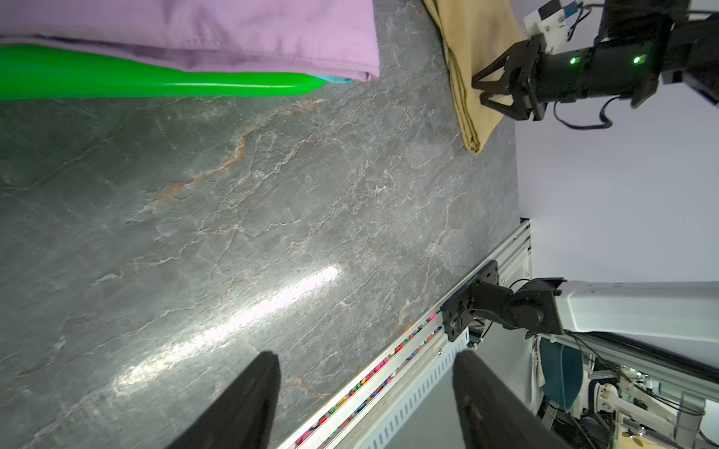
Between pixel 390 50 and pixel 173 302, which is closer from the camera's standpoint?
pixel 173 302

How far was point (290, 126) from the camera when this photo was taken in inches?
9.69

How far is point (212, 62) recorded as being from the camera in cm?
11.8

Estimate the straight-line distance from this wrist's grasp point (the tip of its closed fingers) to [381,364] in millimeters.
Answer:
289

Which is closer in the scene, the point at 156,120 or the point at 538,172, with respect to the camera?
the point at 156,120

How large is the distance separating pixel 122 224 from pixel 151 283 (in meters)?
0.045

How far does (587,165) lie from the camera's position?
52.6 cm

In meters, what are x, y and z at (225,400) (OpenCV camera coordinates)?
(-0.039, 0.048, 0.071)

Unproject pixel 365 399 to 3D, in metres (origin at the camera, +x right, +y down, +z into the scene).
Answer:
(0.007, 0.220, 0.331)

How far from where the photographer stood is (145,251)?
0.601 ft

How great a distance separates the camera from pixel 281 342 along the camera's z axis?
25.1cm

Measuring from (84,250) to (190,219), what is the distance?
0.061m

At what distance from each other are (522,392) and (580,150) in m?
0.601

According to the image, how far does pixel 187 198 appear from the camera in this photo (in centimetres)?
19.7

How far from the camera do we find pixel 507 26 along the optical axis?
1.475ft

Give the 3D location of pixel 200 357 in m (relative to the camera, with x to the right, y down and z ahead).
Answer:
(-0.133, 0.106, 0.209)

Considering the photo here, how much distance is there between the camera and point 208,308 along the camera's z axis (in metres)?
0.211

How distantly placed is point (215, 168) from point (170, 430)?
199 mm

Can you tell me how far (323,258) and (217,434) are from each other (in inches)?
8.42

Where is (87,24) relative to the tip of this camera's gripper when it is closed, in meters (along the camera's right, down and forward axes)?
(-0.106, -0.122, 0.002)

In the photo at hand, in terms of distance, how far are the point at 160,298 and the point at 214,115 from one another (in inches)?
5.55

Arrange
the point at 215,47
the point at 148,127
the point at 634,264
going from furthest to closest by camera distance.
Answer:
the point at 634,264
the point at 148,127
the point at 215,47

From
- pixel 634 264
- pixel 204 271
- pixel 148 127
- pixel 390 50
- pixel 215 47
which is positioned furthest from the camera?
pixel 634 264

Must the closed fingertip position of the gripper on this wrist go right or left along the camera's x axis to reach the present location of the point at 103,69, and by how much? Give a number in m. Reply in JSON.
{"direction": "left", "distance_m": 0.102}

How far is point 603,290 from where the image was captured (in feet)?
1.071

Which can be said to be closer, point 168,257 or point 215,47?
point 215,47

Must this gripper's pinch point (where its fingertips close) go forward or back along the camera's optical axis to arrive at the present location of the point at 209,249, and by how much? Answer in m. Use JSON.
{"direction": "forward", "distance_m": 0.113}
